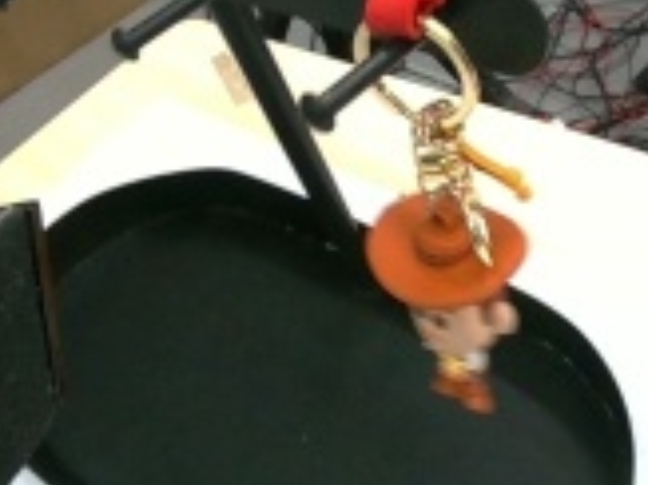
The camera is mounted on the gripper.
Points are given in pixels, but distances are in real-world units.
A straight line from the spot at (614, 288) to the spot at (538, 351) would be 5 cm long.
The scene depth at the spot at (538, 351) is 32 cm.
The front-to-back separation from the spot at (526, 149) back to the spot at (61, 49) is 143 cm.
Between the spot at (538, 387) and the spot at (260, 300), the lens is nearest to the spot at (538, 387).
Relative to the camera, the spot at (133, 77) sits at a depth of 58 cm.
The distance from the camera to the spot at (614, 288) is 35 cm.
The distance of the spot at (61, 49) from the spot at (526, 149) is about 162 cm.
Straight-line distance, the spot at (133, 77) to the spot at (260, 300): 25 cm.
